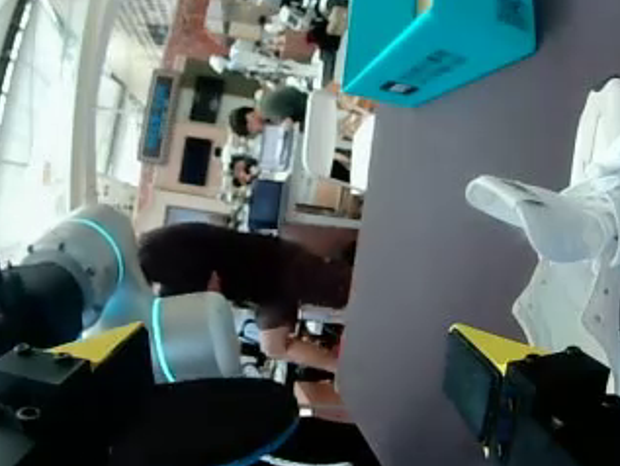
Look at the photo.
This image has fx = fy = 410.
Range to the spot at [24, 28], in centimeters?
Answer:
about 570.3 centimeters
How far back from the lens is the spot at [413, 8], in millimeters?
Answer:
about 700 millimeters
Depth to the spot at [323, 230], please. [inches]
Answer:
about 102.7 inches
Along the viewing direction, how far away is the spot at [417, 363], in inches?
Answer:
about 23.9 inches
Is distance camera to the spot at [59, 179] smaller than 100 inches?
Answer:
nope
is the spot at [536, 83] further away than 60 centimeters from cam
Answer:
nope
